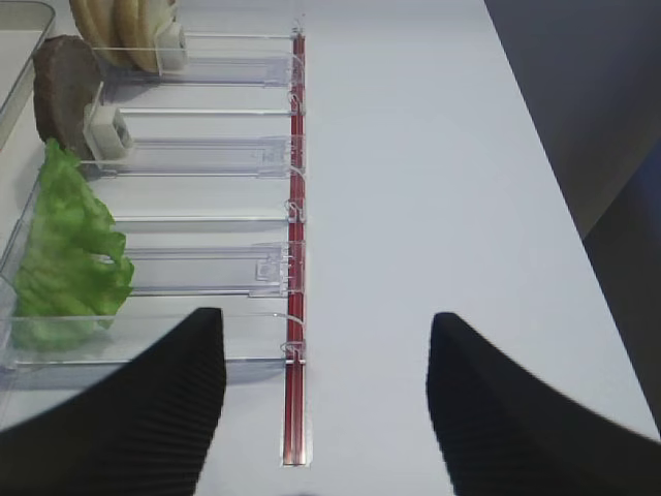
Input: For this image, determine the depth of the meat patty located at <65, 87>. [cm] Number only.
Output: 32.8
Input: What is the direct line distance between the meat patty located at <65, 87> and the lettuce leaf located at <67, 259>, in cm? Number only.
Output: 12.2
Input: Which is nearer in depth, the lettuce leaf located at <67, 259> or the red strip located at <296, 259>?
Output: lettuce leaf
Input: Depth to the spot at pixel <280, 65>, please. [cm] Number only.
Output: 46.2
Input: Let me know the depth of the spot at pixel <381, 244>. [cm] Number only.
Output: 34.6
Input: how far past the spot at pixel <502, 240> is the spot at pixel <363, 33>, depth-wise
[cm] Number only.
Output: 13.8
